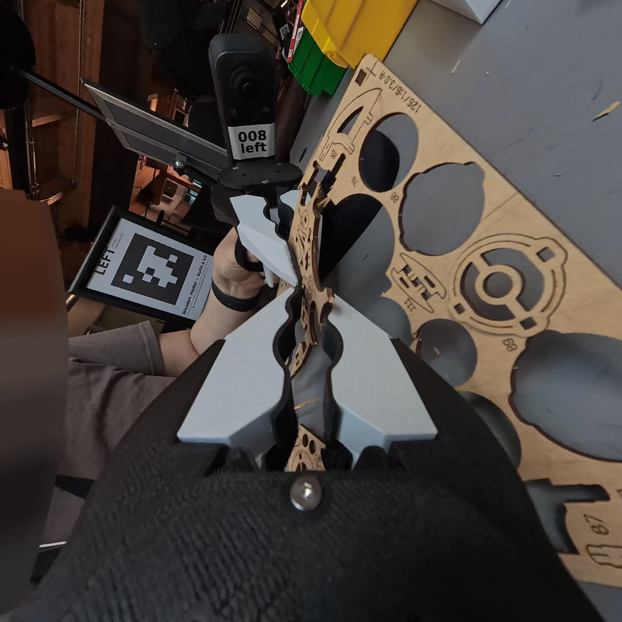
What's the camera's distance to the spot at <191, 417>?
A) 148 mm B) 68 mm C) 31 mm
B)

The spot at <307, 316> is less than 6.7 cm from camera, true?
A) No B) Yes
A)

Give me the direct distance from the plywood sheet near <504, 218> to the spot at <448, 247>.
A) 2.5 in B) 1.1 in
A)

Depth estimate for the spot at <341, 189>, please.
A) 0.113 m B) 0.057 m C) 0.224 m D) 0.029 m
A)

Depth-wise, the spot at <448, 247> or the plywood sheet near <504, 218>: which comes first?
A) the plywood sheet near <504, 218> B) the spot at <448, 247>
A)

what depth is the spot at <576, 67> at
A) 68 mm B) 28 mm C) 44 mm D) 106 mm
D)

